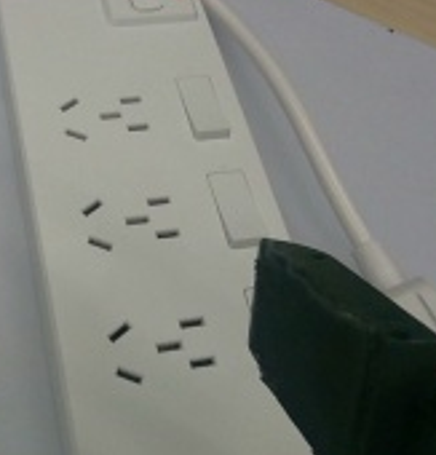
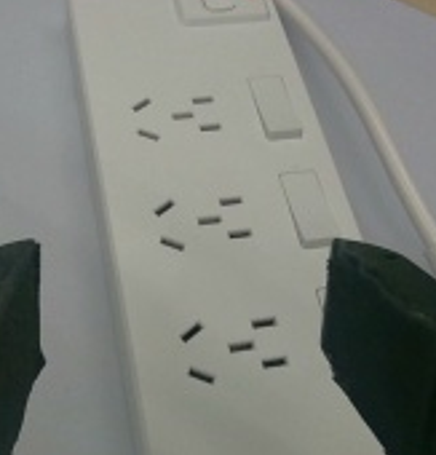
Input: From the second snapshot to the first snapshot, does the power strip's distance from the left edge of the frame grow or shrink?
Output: Shrink
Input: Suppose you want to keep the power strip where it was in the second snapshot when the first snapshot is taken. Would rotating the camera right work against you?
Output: Yes
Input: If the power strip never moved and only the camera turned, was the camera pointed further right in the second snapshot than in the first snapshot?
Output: No
